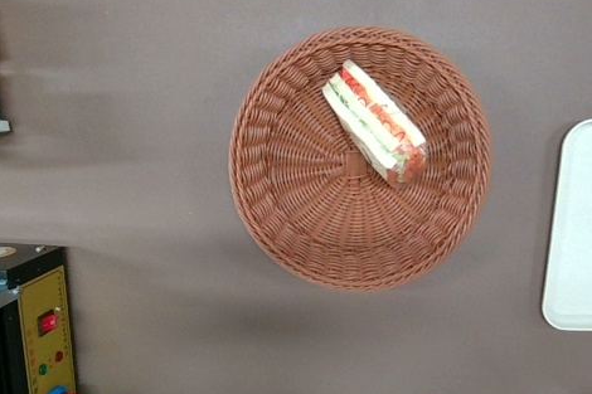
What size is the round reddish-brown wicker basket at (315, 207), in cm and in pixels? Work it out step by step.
Physical size ≈ 29.1 cm
Edges: (359, 28), (359, 290)
Apparent size = 290 − 28 = 262 px
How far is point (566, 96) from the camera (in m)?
0.572
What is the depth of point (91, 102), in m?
0.601
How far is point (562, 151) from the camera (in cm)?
58.4
